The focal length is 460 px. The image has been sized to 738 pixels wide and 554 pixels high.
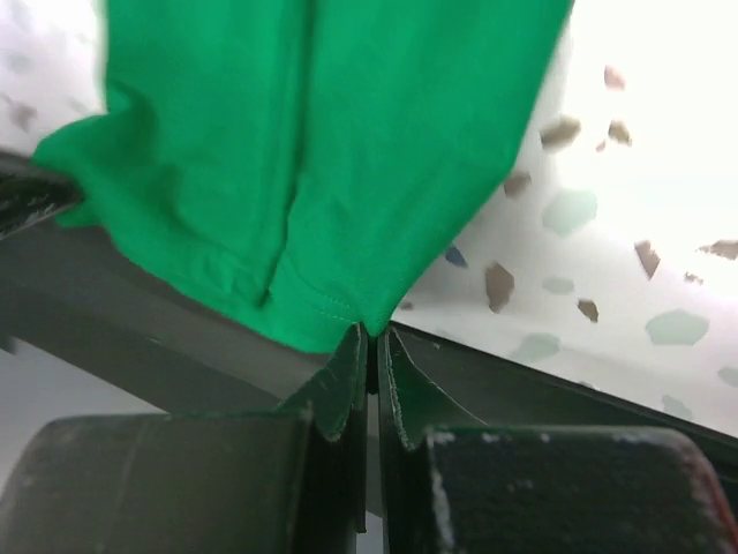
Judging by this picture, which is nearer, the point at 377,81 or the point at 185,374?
the point at 377,81

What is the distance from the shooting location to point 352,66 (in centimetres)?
17.9

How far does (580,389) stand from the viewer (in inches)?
7.36

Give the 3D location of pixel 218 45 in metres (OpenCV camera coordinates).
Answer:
(-0.068, -0.101, 0.191)

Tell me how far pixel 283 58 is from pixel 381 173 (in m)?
0.061

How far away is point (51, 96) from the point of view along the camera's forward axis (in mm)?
249

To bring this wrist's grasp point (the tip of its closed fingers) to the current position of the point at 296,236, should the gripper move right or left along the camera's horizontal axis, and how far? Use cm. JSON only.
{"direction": "left", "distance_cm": 3.4}

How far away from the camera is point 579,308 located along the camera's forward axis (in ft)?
0.581

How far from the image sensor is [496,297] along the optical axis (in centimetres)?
18.8

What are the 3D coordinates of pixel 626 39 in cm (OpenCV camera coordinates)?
(8.1, -7.9, 14.5)

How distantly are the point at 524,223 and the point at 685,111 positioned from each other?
6.2cm

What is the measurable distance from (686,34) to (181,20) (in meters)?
0.193

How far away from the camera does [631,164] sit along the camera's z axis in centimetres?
15.6

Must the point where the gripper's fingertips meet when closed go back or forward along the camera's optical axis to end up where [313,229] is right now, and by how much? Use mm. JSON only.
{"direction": "forward", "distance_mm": 46}

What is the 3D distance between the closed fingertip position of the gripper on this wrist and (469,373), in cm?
7.0

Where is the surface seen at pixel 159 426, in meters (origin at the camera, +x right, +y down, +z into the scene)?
(-0.016, 0.010, 0.033)

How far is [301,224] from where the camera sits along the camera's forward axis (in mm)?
199

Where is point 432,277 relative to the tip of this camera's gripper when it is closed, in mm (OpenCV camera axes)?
(25, -21, 47)

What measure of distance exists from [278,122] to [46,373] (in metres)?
0.275

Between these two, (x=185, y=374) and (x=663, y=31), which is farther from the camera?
(x=185, y=374)

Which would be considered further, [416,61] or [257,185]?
[257,185]

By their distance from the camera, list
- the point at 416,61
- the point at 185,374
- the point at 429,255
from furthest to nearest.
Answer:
the point at 185,374, the point at 429,255, the point at 416,61

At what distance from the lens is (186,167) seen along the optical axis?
0.695 ft

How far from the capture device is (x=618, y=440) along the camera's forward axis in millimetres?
32

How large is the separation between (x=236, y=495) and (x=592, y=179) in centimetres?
16.5

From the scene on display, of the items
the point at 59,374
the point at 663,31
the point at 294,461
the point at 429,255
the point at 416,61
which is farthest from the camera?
the point at 59,374

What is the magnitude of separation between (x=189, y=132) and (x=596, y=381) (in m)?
0.208
